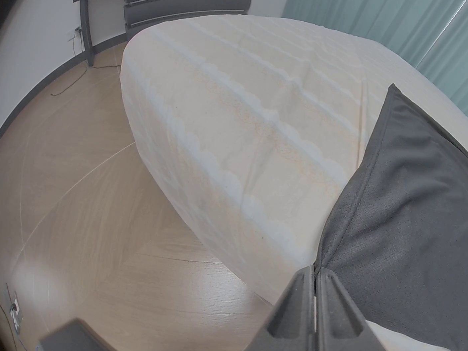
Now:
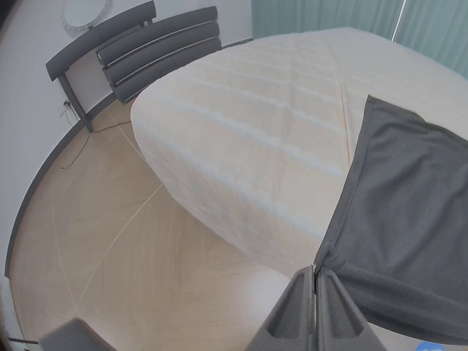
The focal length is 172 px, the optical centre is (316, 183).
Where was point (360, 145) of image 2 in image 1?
[373, 153]
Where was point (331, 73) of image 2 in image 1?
[354, 70]
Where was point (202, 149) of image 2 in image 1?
[176, 100]
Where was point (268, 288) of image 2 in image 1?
[219, 286]
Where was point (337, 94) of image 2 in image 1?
[356, 91]
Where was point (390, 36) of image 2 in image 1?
[414, 64]
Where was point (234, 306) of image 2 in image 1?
[177, 296]
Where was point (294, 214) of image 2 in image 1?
[268, 219]
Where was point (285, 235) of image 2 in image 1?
[248, 244]
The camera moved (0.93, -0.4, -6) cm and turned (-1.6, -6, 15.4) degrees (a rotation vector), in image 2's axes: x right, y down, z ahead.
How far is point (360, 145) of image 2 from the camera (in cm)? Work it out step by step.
Match in image 1: (373, 153)
Lens distortion: small
Corrected for the turn = (373, 153) rotated by (1.6, 6, -15.4) degrees = (383, 130)
Disparity in x = 383 - 360 = 23 px
Pixels from centre = 383 - 316 = 67 px
Depth = (focal length * move right - pixels from centre * move ahead) / disparity = (172 * 0.93 - 67 * (-6)) / 23 = (159.96 - (-402)) / 23 = 561.96 / 23 = 24.4 cm
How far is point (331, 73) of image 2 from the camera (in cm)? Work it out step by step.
Match in image 1: (354, 70)
Lens distortion: too large to triangulate
Depth ≈ 37.5 cm
